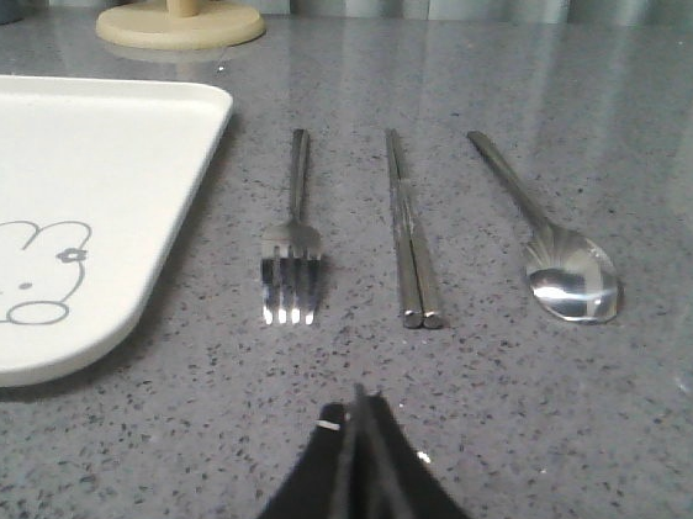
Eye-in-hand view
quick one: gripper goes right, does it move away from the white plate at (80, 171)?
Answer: yes
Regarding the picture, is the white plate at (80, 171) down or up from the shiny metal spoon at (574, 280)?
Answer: up
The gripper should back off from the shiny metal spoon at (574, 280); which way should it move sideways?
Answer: left
